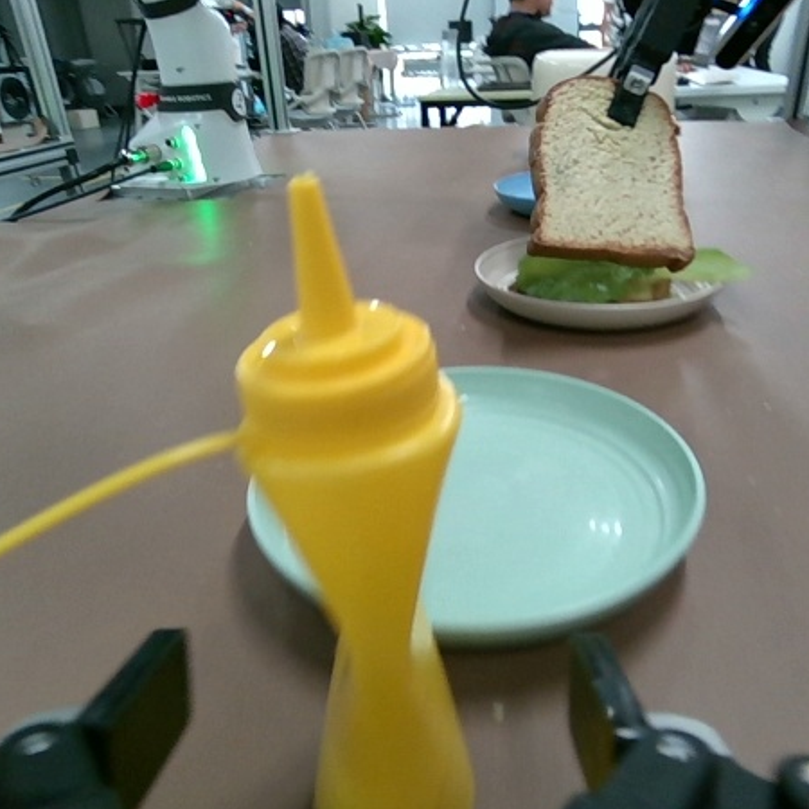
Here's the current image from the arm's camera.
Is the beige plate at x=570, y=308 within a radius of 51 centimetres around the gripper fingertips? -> Yes
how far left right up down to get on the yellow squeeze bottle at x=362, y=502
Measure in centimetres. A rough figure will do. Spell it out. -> Left: zero centimetres / up: five centimetres
